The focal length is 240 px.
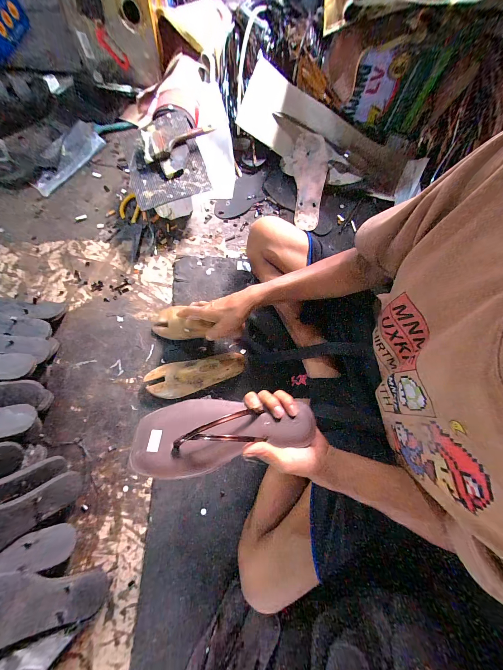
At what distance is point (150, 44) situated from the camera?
0.683 m

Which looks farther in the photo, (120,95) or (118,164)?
(120,95)

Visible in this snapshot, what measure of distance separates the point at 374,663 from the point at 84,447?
679mm

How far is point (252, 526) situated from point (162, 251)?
656 millimetres

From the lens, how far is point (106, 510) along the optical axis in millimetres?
518

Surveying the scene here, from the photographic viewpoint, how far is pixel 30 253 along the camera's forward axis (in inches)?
25.79

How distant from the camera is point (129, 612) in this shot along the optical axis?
48.1cm

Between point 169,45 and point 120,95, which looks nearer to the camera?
point 169,45

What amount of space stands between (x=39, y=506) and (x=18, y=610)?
13.5cm

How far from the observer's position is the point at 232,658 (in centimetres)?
43.0

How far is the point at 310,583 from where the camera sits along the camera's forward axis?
38.8cm

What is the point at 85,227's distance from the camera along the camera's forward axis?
2.246ft

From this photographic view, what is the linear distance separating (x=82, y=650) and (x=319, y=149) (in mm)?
1248

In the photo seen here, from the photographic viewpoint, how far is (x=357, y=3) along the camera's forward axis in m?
0.459

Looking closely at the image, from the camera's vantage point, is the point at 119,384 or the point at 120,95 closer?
the point at 119,384

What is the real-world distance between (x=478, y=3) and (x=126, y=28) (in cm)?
81.6

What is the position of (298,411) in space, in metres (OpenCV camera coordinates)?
(0.067, 0.110, 0.345)

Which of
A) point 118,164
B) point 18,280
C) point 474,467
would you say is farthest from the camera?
point 118,164

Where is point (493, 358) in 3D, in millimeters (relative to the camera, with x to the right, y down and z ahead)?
(194, 19, 191)

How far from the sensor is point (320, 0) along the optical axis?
828 mm

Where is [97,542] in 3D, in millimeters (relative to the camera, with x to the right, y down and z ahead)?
(-329, 442, 509)

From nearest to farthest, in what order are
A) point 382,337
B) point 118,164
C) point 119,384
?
point 382,337 < point 119,384 < point 118,164

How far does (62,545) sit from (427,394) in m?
0.672
